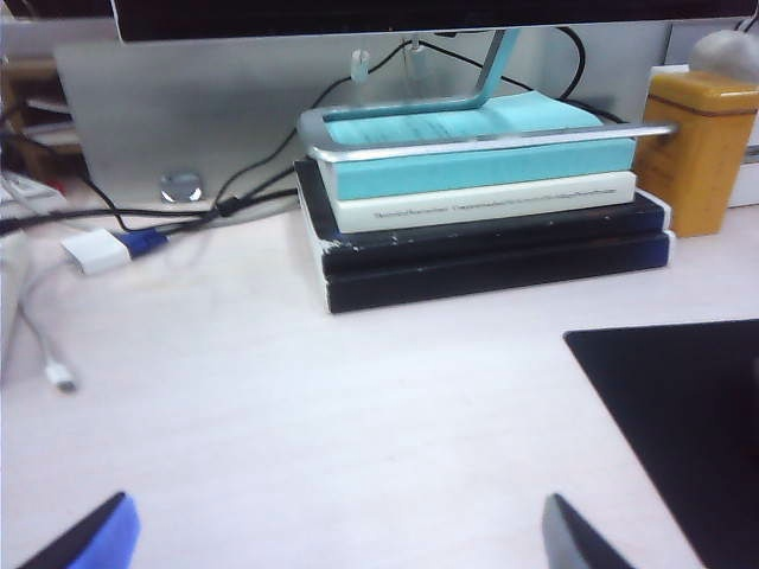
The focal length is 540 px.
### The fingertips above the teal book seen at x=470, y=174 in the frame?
No.

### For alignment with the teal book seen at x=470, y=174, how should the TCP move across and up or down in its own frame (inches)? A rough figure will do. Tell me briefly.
Move the gripper 3in right and 2in down.

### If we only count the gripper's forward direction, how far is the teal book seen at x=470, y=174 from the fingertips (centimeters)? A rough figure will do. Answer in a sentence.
The approach depth from the fingertips to the teal book seen at x=470, y=174 is about 34cm.

